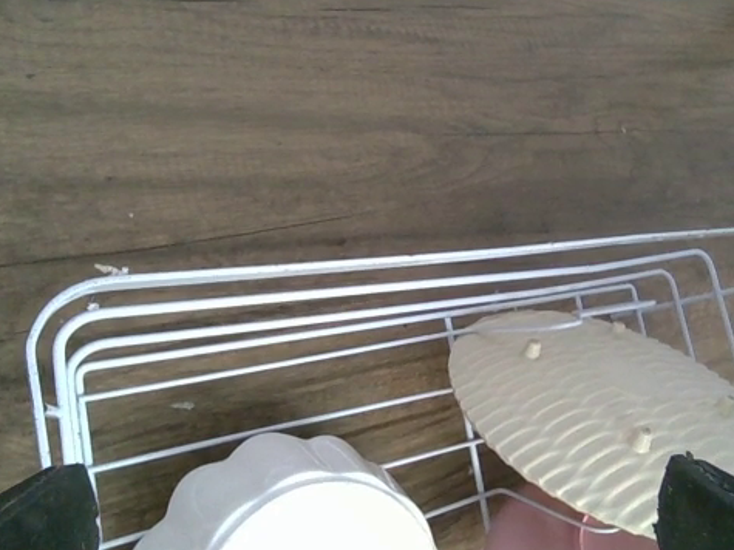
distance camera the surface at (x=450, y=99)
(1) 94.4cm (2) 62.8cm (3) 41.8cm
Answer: 3
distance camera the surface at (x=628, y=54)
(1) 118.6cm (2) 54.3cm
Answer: 2
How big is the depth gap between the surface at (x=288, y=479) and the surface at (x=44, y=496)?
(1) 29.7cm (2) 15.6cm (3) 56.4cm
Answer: 2
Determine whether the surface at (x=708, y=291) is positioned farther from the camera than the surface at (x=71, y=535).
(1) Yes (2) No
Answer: 1
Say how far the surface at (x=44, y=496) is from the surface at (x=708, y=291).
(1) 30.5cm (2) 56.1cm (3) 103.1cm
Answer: 2
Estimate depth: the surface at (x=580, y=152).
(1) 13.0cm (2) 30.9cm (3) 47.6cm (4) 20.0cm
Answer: 3
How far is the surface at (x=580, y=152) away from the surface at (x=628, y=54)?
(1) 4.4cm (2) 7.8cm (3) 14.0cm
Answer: 3
